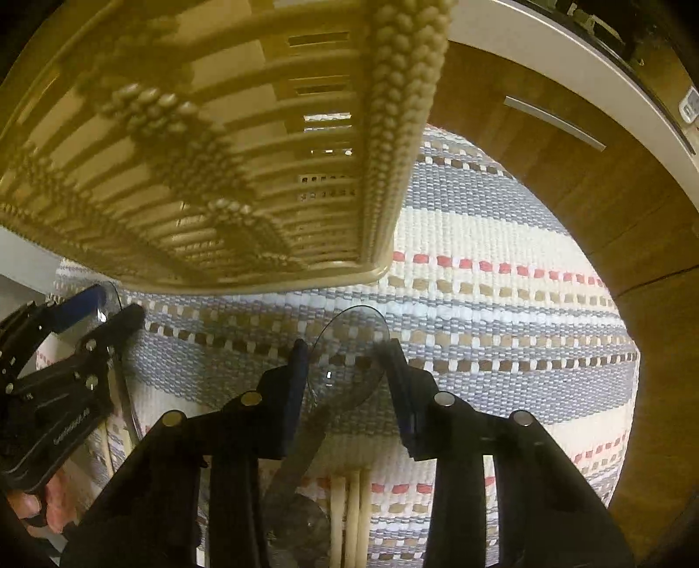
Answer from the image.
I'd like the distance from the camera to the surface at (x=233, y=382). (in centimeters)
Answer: ~16 centimeters
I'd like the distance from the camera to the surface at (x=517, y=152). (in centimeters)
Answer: ~21 centimeters
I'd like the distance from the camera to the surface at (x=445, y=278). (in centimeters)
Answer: ~17 centimeters
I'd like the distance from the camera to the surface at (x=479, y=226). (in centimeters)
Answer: ~18 centimeters
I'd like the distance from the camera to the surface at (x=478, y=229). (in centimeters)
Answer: ~18 centimeters
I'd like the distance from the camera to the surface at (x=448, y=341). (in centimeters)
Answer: ~16 centimeters
